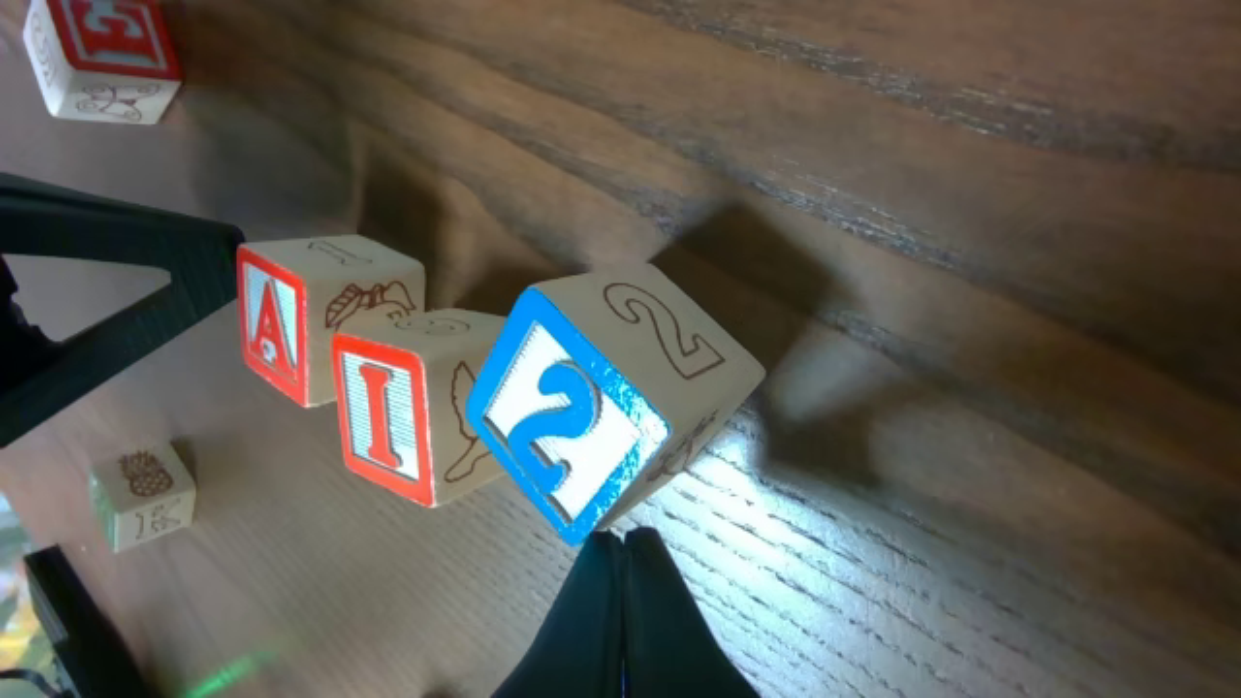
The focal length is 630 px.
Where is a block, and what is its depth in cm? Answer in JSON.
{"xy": [617, 377], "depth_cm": 8.2}
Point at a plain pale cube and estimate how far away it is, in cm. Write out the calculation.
Pixel: (144, 493)
Edges: (129, 454), (156, 535)
Size in pixels = √((156 − 129)² + (535 − 454)²) = 85 px
Physical size ≈ 3.8 cm
Depth = focal length × physical size / size in pixels = 630 × 3.8 / 85 = 28.2 cm
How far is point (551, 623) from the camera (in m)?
0.069
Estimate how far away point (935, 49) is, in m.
0.080
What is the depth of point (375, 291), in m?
0.139
